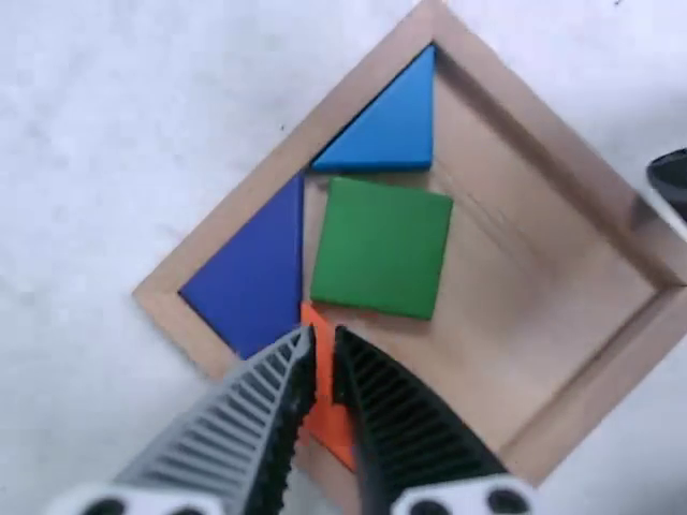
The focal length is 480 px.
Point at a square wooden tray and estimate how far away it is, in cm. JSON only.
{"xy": [537, 290], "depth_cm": 14.9}
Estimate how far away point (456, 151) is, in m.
0.15
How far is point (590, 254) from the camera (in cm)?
14.9
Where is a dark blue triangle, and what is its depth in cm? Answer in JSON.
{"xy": [252, 275], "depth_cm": 14.4}
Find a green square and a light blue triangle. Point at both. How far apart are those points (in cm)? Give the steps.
Green square: at (382, 246), depth ≈ 14.4 cm
Light blue triangle: at (389, 121), depth ≈ 14.4 cm
Offset across the image ≈ 3.7 cm
Depth offset = 14.4 - 14.4 = 0.0 cm
Straight-line distance = √(offset across the image² + depth offset²) = √(3.7² + 0.0²) = 3.7 cm
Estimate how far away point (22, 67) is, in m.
0.16
